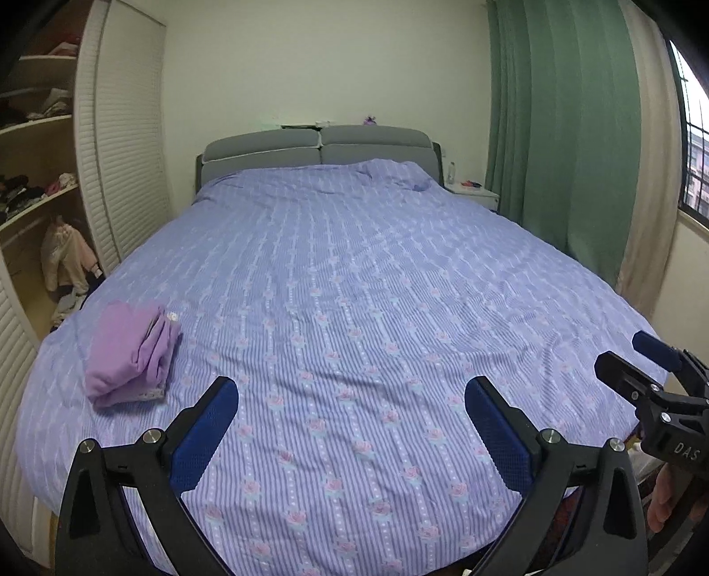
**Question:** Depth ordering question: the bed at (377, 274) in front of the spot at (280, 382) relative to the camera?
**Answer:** Nope

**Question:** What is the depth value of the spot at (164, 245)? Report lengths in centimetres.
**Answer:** 82.1 cm

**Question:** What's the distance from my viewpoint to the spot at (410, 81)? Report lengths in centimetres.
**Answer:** 169.6 cm

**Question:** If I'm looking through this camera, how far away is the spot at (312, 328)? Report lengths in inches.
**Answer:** 18.2 in

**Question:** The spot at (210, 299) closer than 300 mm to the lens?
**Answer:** Nope

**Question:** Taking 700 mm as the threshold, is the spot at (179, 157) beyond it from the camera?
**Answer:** Yep

